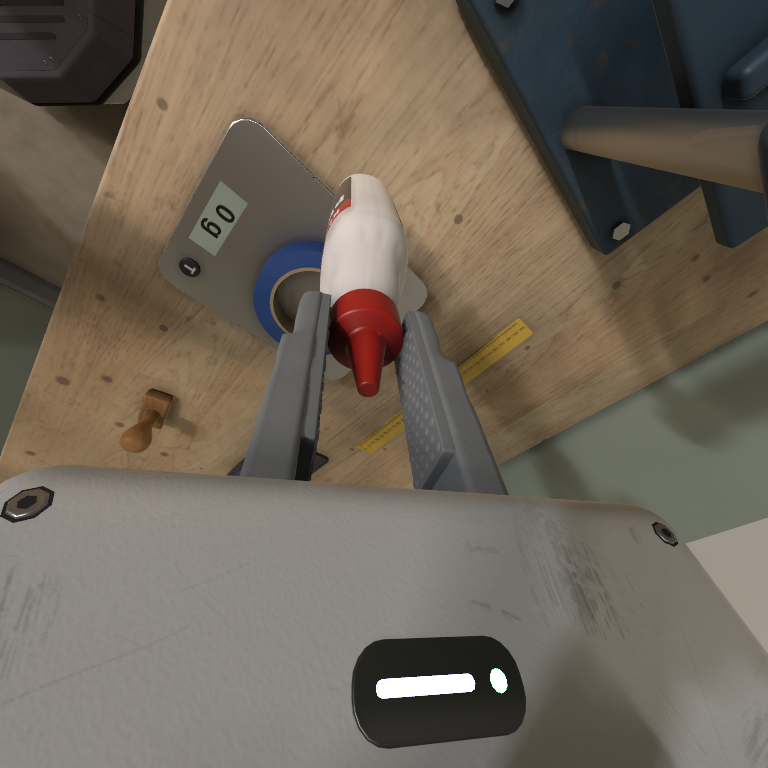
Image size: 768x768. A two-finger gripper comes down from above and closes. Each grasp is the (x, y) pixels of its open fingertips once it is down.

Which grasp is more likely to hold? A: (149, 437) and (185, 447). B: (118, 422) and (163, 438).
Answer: B

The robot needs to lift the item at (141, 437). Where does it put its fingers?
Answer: [[117, 423], [165, 437]]

